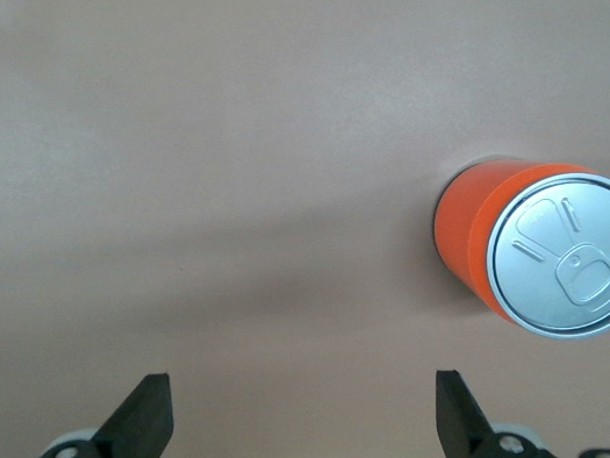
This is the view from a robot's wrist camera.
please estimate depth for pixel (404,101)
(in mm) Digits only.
598
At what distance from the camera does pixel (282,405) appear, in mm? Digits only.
693
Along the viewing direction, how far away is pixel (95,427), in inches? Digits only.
28.4
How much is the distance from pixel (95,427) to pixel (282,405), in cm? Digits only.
29.4
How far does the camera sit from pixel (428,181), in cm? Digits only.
61.5
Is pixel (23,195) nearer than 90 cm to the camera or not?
Yep.
